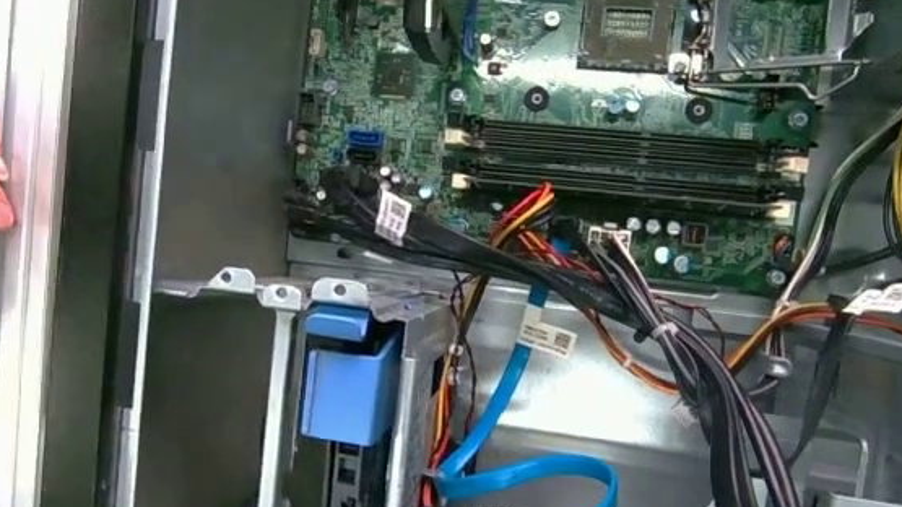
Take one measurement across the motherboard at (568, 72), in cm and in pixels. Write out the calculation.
Real size ≈ 23.6 cm
Edge pixels: (307, 48), (820, 96)
Size in pixels = √((820 − 307)² + (96 − 48)²) = 515 px
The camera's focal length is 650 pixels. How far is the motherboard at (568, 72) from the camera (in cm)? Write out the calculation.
Depth = focal length × real size / size in pixels = 650 × 23.6 / 515 = 29.8 cm
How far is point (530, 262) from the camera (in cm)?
25.3
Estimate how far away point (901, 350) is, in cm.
19.0
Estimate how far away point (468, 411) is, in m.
0.324
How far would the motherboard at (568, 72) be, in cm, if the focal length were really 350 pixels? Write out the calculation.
Depth = focal length × real size / size in pixels = 350 × 23.6 / 515 = 16.0 cm
